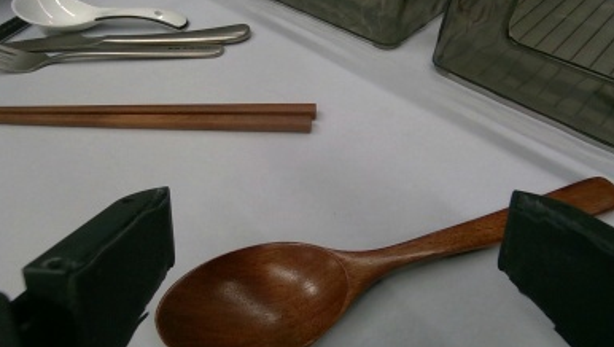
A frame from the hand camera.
### Looking at this photo, what's the depth of the surface at 466,7?
17.1 cm

### Okay, the surface at 530,129 versus the surface at 409,80: which one's closer to the camera?
the surface at 530,129

### Give an estimate of the distance between the surface at 409,80 and the surface at 349,64.
3.8 cm

